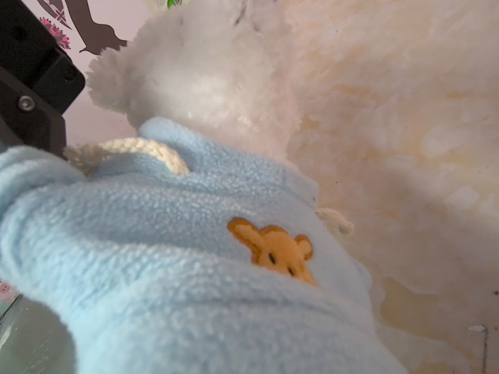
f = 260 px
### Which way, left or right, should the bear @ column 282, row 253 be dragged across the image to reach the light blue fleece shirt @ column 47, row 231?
Left.

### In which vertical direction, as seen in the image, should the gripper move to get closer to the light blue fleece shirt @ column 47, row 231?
Up.

